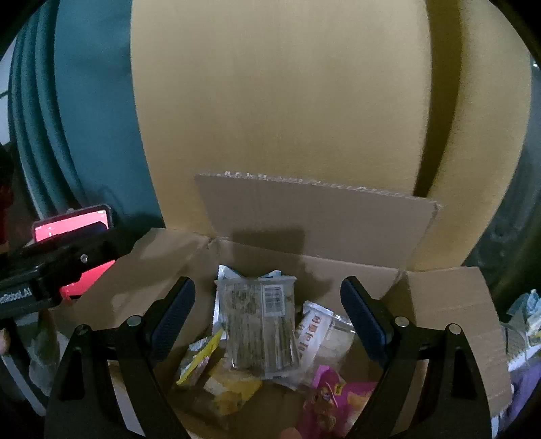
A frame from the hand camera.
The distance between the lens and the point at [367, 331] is 7.4 cm.
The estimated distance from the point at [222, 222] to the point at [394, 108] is 23.3 cm.
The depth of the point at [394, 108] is 13.2 cm.
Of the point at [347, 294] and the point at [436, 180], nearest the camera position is the point at [347, 294].
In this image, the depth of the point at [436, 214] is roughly 15.6 cm.
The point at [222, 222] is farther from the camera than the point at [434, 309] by 10.8 cm.
